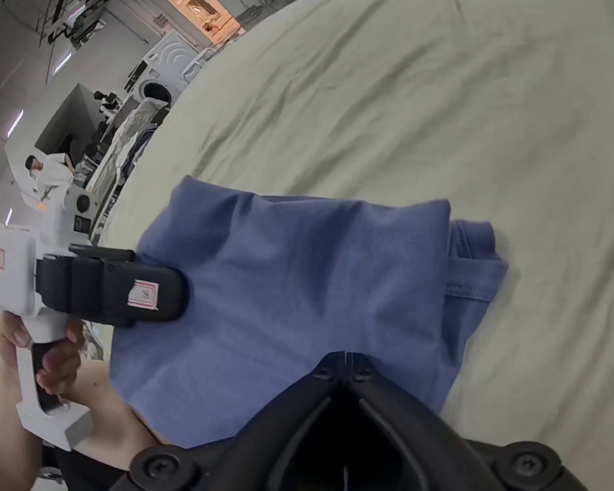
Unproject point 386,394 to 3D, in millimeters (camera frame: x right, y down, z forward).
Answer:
(24, 48, 74)

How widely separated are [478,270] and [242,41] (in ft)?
3.446

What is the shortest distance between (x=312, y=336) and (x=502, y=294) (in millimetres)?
95

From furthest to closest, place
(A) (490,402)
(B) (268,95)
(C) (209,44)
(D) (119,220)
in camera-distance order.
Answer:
(C) (209,44) → (D) (119,220) → (B) (268,95) → (A) (490,402)

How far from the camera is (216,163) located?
0.328 meters

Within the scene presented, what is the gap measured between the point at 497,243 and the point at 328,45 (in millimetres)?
360

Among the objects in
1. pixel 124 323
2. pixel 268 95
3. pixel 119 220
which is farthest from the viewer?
pixel 119 220

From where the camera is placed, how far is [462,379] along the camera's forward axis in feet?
0.317

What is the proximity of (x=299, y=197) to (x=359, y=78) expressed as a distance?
5.84 inches

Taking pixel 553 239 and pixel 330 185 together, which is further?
pixel 330 185

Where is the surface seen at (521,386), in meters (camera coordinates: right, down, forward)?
(0.091, 0.063, 0.079)

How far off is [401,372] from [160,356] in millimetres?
166

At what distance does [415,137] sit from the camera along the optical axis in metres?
0.162

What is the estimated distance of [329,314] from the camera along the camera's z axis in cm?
12.8

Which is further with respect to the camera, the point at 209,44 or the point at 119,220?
the point at 209,44

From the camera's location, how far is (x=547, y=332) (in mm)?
80

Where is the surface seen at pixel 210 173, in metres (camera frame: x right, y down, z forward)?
(-0.128, -0.093, 0.328)

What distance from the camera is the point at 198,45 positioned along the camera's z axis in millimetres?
6018

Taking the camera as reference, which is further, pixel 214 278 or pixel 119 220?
pixel 119 220

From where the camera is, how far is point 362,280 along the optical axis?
0.121m

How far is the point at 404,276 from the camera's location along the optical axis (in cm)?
10.6

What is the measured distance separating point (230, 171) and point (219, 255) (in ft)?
0.513

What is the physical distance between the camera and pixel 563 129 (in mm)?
99
